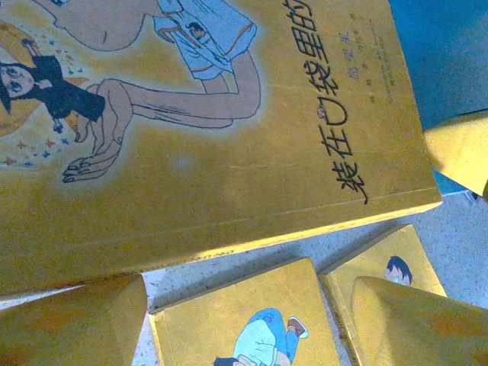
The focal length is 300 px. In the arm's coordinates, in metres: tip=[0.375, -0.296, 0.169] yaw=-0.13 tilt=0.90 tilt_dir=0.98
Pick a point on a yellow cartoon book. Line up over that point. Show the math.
Yellow cartoon book: at (264, 319)
Spot straight below the gripper: (149, 282)
Offset right in the image ≈ 0.092 m
Offset up in the image ≈ -0.028 m
Image right, in the arm's axes = (cos(yaw), sin(yaw)) = (cos(-0.13), sin(-0.13)) = (0.992, -0.130)
Image up, in the arm's axes = (-sin(yaw), cos(yaw)) = (0.130, 0.992)
Move = offset right × image right + offset up × image up = 0.092 × (0.992, -0.130) + (-0.028) × (0.130, 0.992) = (0.088, -0.040) m
Goal = tip + move = (0.375, -0.296) + (0.088, -0.040) = (0.463, -0.336) m
Distance to move = √(0.088² + (-0.040)²) = 0.097 m
Lined up before the move (within 0.02 m)? 0.097 ≥ 0.02, so no
